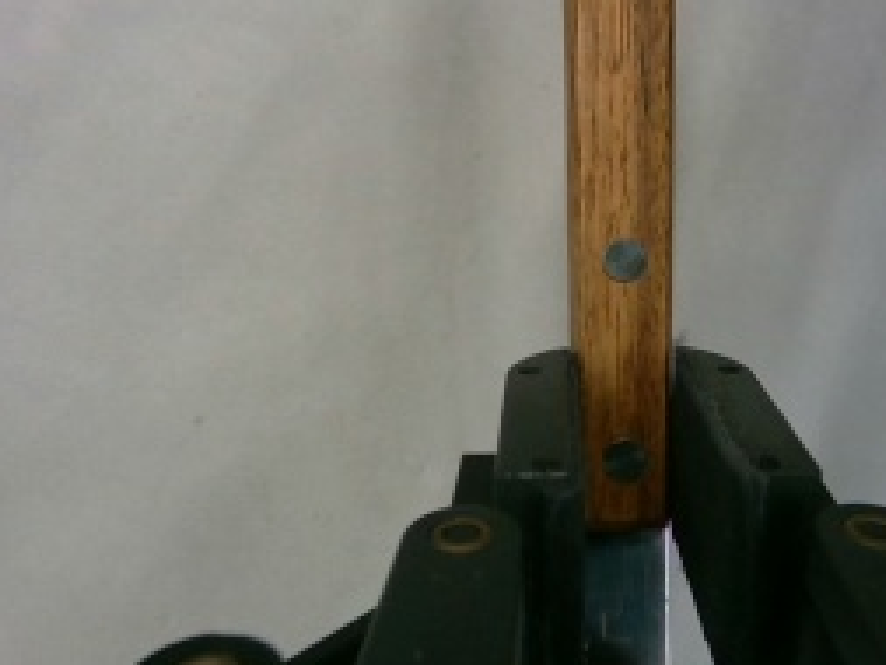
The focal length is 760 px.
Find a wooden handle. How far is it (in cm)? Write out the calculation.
Position in the image: (614, 264)
Edges: (572, 236), (670, 236)
Size in the image = 670 - 572 = 98 px
Physical size ≈ 1.1 cm
Depth = focal length * physical size / size in the image = 760 * 1.1 / 98 = 8.5 cm
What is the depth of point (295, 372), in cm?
14.4
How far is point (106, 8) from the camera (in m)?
0.152
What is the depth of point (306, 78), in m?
0.158
